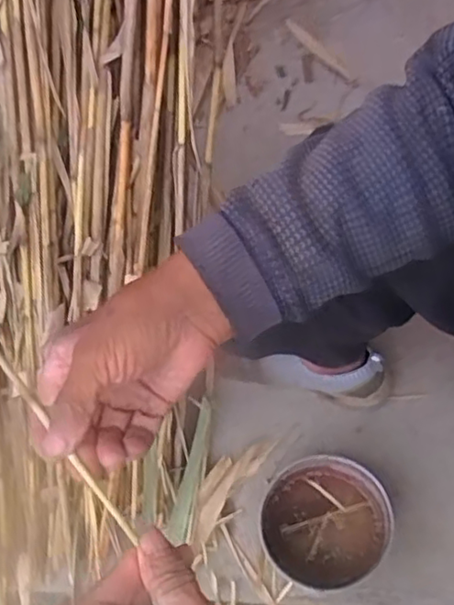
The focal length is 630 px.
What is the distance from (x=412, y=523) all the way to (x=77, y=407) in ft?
1.96

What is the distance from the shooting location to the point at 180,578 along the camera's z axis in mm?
294

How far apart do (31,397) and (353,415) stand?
0.58 meters

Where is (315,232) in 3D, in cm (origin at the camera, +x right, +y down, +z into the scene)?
(5.3, -4.1, 37.4)

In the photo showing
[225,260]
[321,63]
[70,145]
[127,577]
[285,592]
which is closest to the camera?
[127,577]

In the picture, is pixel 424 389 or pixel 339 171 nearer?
pixel 339 171

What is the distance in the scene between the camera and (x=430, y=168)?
0.38 metres

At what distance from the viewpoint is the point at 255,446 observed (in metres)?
0.86

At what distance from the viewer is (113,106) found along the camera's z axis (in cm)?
63.1

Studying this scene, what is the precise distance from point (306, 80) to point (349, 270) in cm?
85.9

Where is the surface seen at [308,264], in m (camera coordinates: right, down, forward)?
(0.049, -0.022, 0.374)

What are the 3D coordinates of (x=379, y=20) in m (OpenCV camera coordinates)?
(0.287, -0.522, 1.212)

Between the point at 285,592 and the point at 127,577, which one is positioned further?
the point at 285,592

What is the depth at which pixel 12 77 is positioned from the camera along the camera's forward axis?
0.61 metres

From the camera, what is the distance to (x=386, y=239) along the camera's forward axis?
1.290ft

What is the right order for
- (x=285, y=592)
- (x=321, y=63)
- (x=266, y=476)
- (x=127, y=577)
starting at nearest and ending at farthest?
(x=127, y=577) → (x=285, y=592) → (x=266, y=476) → (x=321, y=63)

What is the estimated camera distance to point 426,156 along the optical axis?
1.244 feet

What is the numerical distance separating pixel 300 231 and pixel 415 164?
0.08 m

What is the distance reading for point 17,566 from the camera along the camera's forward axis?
0.81 metres

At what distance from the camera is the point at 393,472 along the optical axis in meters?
0.84

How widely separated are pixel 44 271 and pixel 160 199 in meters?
0.14

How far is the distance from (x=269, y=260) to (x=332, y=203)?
0.172 feet

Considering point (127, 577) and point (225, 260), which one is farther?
point (225, 260)
